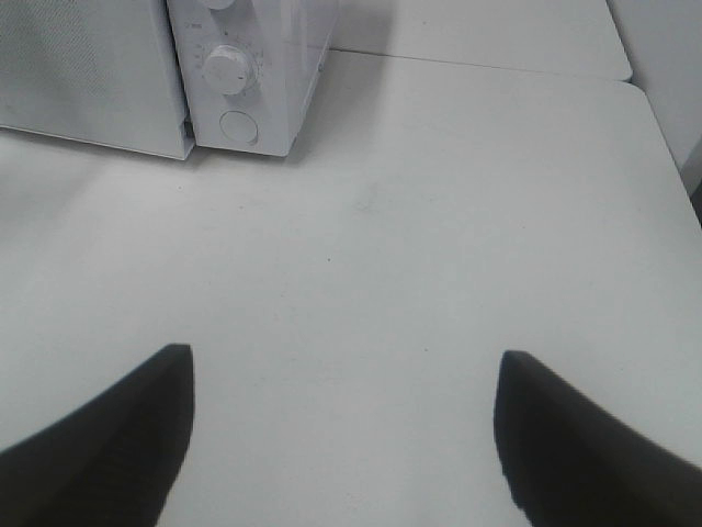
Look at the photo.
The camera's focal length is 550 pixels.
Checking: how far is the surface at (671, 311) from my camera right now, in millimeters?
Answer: roughly 437 mm
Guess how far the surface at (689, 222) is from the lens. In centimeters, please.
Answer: roughly 50.6 cm
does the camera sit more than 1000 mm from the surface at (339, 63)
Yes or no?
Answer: no
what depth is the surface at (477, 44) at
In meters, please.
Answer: roughly 0.715 m
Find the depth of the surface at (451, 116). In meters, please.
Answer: roughly 0.605 m
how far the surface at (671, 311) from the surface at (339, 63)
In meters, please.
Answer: roughly 0.449 m
